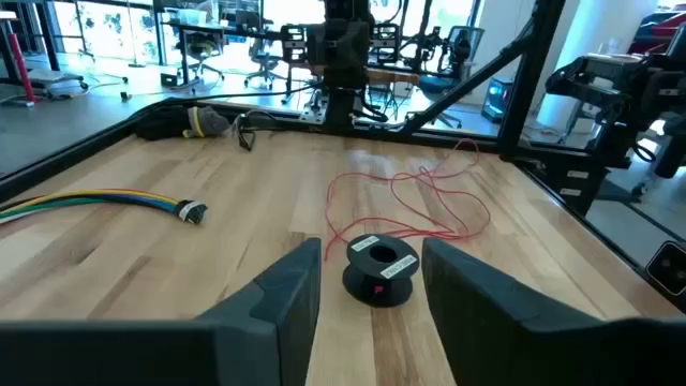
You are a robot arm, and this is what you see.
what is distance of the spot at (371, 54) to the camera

about 0.580 m

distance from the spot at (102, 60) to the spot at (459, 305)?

about 5.742 m

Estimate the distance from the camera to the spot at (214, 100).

about 0.875 m

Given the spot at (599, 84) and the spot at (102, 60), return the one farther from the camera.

the spot at (102, 60)

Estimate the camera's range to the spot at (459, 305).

about 0.080 m

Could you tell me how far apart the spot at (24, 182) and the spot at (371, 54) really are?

about 0.510 m

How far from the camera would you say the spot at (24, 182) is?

about 0.411 m

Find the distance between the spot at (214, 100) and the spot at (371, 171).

about 0.510 m

